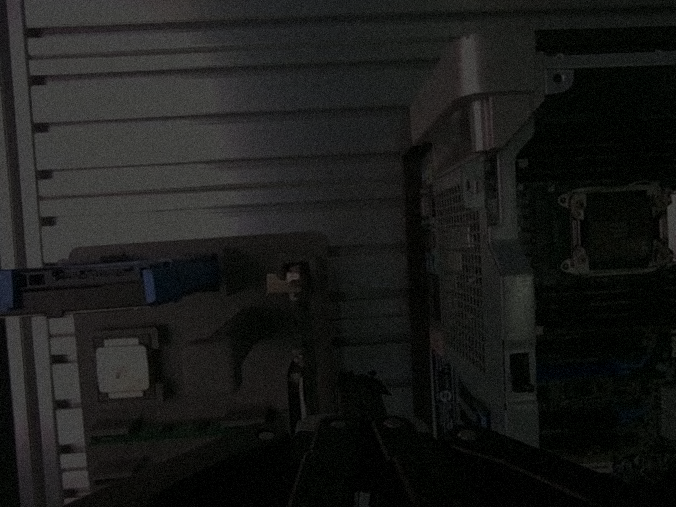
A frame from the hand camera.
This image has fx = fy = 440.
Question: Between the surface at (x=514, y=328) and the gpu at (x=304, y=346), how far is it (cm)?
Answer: 14.2cm

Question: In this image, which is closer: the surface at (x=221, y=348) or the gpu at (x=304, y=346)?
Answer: the surface at (x=221, y=348)

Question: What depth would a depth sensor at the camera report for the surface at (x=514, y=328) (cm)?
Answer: 21.5cm

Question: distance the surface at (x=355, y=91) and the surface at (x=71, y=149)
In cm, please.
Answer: 24.9cm

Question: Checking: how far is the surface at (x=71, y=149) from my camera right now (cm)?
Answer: 37.0cm

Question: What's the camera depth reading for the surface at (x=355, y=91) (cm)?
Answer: 37.7cm

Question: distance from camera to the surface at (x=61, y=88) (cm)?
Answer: 36.8cm

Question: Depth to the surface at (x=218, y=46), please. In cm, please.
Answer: 37.2cm

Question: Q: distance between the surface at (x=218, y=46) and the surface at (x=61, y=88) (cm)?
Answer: 13.8cm

